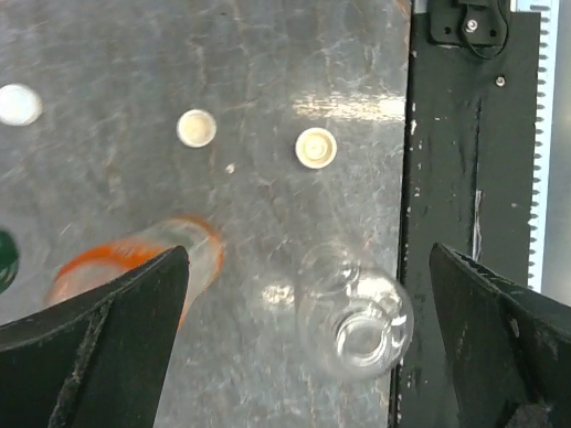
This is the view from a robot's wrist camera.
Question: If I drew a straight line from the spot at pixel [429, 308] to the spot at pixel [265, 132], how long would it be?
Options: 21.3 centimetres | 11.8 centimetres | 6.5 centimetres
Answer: 21.3 centimetres

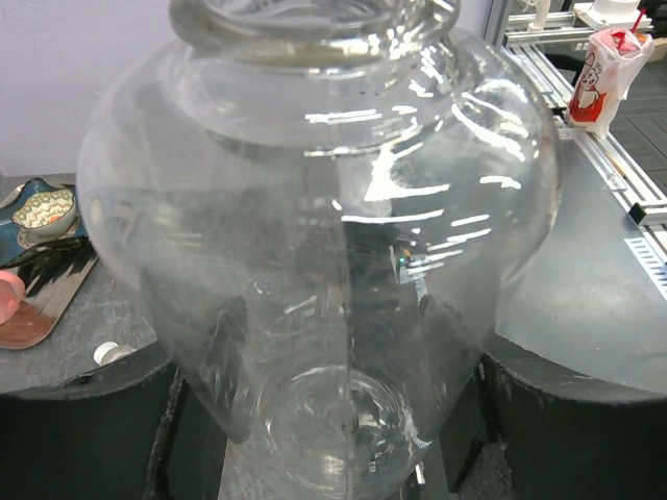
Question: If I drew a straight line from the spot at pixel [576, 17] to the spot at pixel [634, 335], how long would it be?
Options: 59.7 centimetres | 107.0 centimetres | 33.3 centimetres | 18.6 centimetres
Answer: 107.0 centimetres

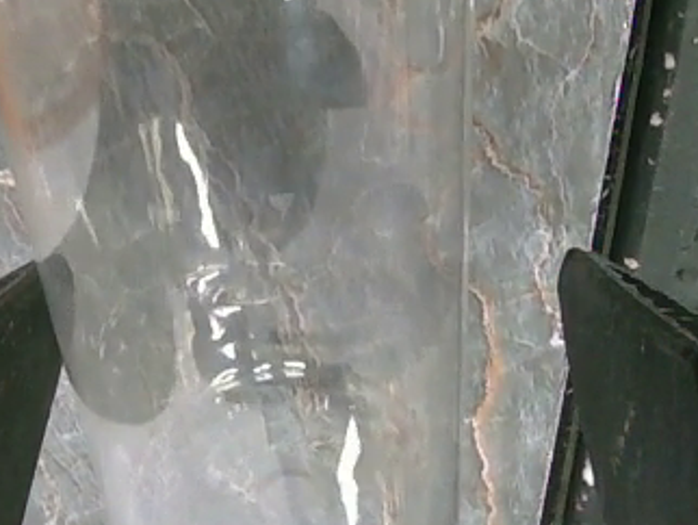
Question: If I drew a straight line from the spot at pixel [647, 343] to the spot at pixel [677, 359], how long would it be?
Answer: 1.0 centimetres

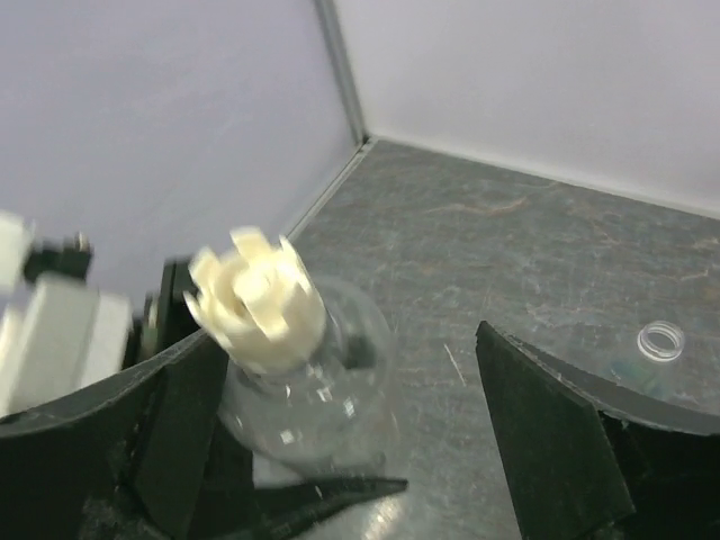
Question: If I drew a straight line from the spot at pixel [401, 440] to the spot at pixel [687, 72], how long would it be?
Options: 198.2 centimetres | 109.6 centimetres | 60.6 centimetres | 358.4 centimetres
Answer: 60.6 centimetres

